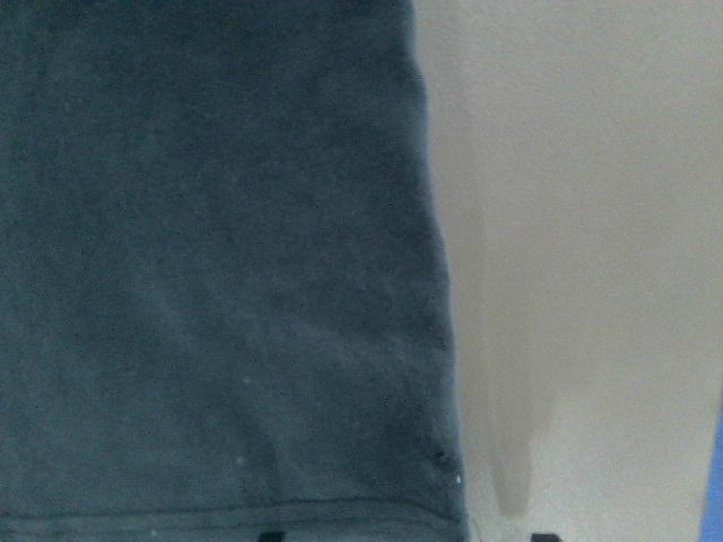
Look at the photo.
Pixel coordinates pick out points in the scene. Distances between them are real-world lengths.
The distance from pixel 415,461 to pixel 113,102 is thirteen centimetres.
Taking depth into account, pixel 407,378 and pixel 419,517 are four centimetres apart.
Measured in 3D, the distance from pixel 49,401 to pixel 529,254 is fourteen centimetres.
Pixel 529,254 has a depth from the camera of fourteen centimetres.
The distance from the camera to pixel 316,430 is fifteen centimetres.
